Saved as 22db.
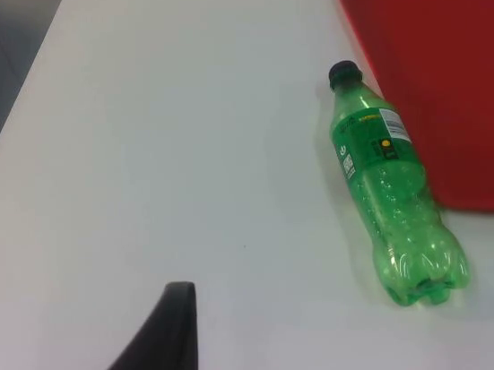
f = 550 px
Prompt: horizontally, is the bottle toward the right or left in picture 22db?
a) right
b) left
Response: a) right

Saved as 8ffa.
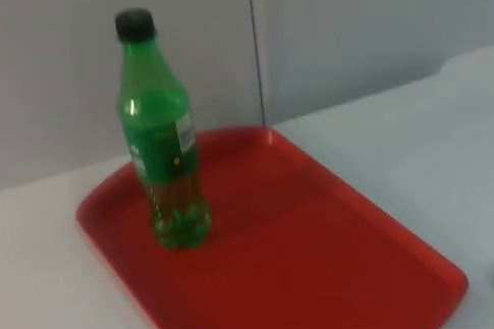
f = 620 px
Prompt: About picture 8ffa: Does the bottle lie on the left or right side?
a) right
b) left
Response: b) left

